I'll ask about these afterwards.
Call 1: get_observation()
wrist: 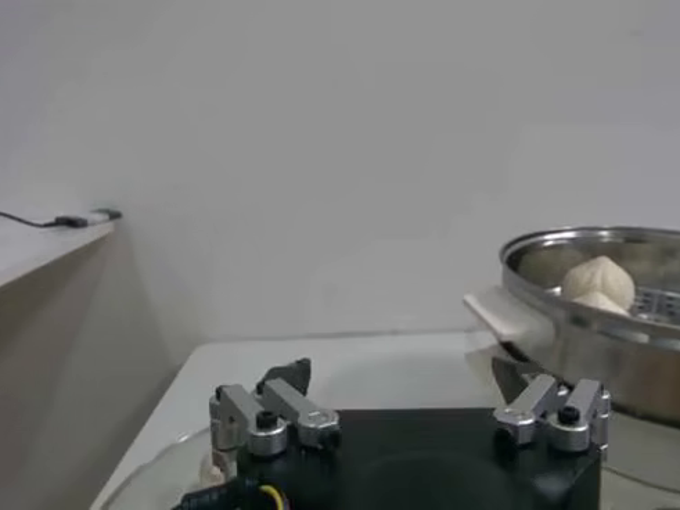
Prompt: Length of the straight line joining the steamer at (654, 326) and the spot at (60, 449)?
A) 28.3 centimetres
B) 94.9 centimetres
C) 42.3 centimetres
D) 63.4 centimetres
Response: B

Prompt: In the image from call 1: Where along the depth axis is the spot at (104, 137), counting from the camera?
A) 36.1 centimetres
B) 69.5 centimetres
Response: B

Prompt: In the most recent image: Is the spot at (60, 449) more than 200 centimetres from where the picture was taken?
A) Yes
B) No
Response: B

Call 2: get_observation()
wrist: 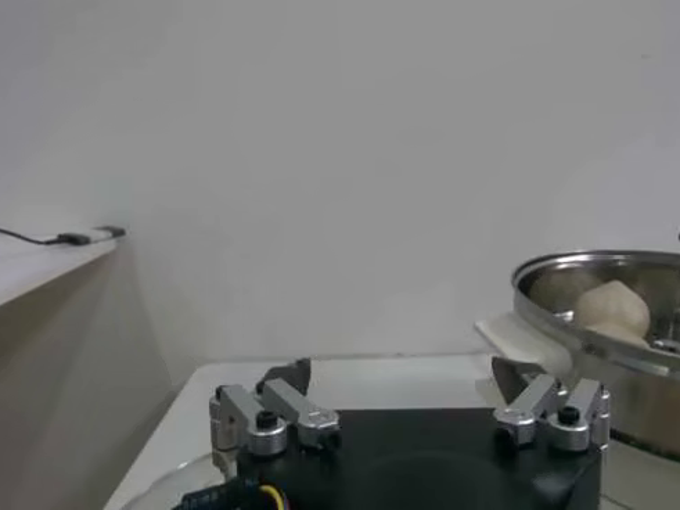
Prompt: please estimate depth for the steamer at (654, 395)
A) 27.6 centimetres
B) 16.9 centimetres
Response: A

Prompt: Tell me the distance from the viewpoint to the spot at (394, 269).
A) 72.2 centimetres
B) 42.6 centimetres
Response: A

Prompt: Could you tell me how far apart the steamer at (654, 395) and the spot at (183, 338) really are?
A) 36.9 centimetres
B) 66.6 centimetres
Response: B

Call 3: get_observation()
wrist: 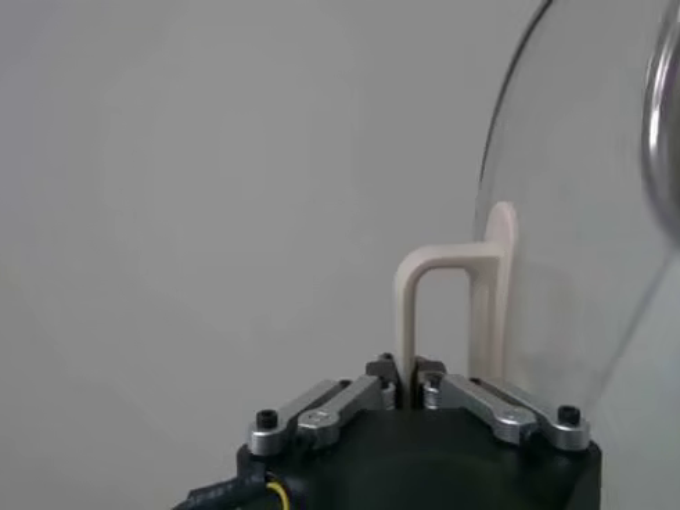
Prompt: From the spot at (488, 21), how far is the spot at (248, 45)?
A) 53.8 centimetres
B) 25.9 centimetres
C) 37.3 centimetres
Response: B

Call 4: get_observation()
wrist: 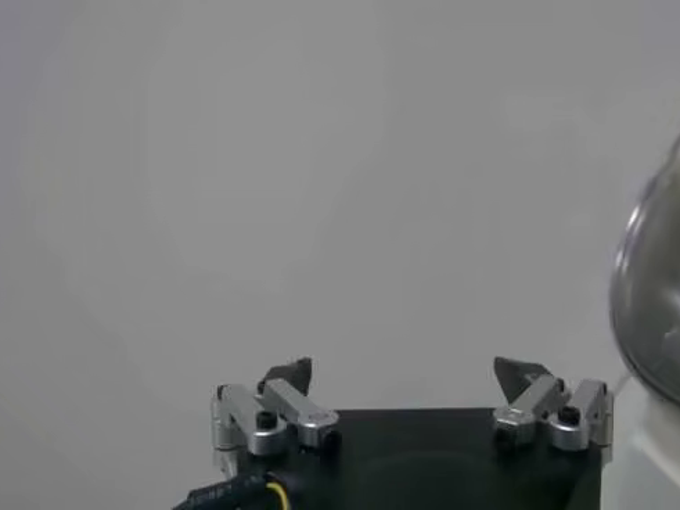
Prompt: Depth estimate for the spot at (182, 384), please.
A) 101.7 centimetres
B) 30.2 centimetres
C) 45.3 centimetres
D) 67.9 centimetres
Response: D

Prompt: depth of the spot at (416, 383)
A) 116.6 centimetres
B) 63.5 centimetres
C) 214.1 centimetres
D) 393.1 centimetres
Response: B

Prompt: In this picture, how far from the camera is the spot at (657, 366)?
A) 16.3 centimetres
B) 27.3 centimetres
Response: B

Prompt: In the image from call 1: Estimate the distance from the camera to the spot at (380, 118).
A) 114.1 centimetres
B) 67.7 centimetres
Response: B

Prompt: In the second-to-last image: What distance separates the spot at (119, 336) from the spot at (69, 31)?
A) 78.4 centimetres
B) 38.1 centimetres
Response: B

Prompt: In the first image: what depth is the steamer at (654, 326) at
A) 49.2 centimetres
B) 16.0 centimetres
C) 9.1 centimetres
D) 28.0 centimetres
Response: D

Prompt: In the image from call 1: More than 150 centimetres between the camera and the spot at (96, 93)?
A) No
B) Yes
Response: A

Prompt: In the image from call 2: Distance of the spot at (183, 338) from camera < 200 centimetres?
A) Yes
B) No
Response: A

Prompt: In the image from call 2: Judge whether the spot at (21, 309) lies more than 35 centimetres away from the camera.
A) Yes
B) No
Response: A

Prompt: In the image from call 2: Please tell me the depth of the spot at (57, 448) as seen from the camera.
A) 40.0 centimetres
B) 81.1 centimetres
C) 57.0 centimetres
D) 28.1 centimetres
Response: B

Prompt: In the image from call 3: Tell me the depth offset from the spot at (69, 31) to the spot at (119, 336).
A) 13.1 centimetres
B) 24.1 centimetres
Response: A

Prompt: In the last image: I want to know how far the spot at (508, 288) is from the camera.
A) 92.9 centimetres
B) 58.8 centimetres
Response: B

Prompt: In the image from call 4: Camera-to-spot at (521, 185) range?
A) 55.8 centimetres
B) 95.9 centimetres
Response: A

